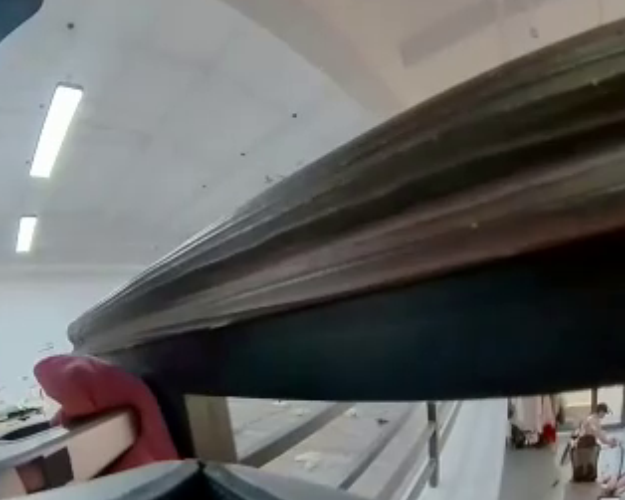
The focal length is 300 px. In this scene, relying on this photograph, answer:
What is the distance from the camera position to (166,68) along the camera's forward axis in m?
2.513

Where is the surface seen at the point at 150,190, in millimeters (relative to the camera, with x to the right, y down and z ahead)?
(-2436, -1034, 4213)

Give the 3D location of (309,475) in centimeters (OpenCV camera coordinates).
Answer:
(7.0, 126.8, 145.8)

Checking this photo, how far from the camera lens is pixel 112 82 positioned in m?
2.322

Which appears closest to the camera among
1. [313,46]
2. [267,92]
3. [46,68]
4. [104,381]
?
[104,381]

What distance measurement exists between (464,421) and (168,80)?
3.744 m

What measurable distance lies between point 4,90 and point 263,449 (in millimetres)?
3390

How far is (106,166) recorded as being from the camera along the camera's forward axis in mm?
3292

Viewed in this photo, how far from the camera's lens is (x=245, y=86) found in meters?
3.188

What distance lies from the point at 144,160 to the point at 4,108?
6.168 ft

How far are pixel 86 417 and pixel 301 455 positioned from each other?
78.98 inches

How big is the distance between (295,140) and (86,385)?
4.598 m

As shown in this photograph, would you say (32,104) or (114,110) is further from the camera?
(114,110)

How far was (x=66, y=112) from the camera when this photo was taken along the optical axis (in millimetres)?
1535

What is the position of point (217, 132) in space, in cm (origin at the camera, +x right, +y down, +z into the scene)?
(-112.3, -154.9, 369.9)

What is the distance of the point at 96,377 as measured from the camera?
13.2cm

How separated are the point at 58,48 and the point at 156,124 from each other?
1.432 m

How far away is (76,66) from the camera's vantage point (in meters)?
1.959

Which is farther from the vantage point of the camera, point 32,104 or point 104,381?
point 32,104

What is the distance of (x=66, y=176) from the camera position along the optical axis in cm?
305.8

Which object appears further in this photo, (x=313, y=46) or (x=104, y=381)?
(x=313, y=46)

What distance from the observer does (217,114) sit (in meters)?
3.412

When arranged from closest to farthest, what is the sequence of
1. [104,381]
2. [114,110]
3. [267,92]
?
[104,381]
[114,110]
[267,92]
